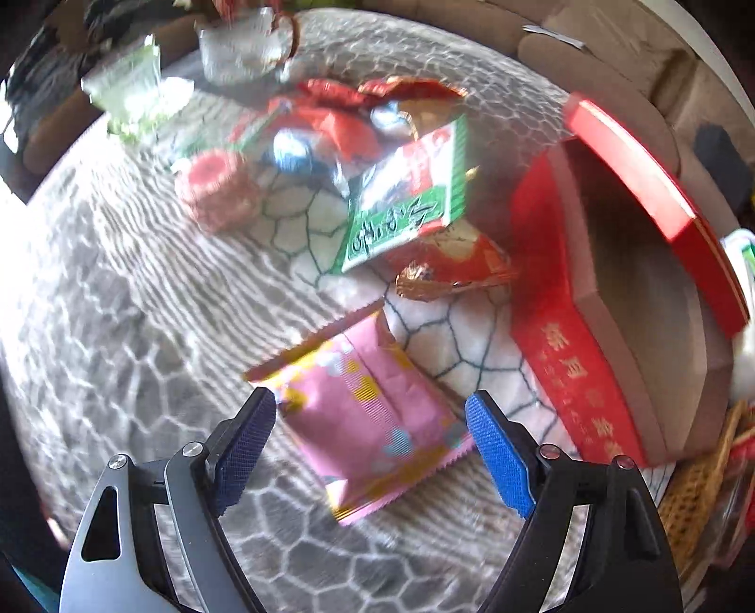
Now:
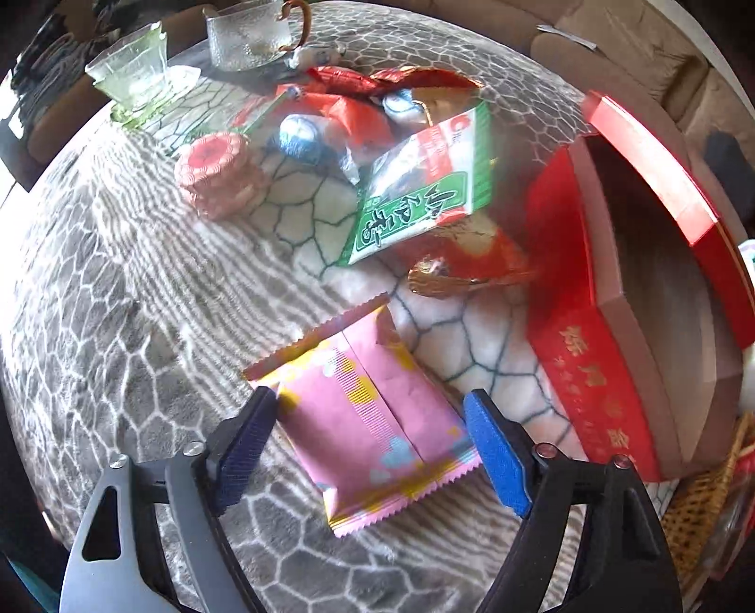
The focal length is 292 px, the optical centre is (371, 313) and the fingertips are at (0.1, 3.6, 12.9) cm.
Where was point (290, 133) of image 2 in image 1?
[283, 149]
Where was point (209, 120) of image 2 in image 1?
[205, 136]
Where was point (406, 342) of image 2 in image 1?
[399, 342]
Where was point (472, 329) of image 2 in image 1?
[458, 329]
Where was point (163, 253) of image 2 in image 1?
[167, 265]
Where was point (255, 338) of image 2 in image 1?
[257, 342]
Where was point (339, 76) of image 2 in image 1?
[328, 90]
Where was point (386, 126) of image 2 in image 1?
[374, 139]
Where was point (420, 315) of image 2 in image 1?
[409, 317]
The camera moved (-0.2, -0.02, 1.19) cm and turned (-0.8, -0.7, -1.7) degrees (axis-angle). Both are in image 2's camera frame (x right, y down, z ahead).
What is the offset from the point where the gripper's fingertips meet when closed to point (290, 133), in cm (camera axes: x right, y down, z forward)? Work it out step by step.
Same point in image 1: (283, 149)
Lens distortion: too large to triangulate
Depth by eye ≈ 14.8 cm
Right of the camera ≈ -4.9 cm
Down from the camera ≈ -11.0 cm
From the fingertips = (right, down, depth) - fingertips = (-4.9, -11.0, 14.8) - (0.1, 3.6, 12.9) = (-5.0, -14.6, 1.9) cm
Between the fingers? no
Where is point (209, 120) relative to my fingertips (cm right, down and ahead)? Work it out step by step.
Same point in image 1: (205, 136)
Lens distortion: too large to triangulate
Depth by eye ≈ 17.5 cm
Right of the camera ≈ -13.4 cm
Down from the camera ≈ -16.0 cm
From the fingertips = (right, down, depth) - fingertips = (-13.4, -16.0, 17.5) - (0.1, 3.6, 12.9) = (-13.5, -19.6, 4.6) cm
Between the fingers? no
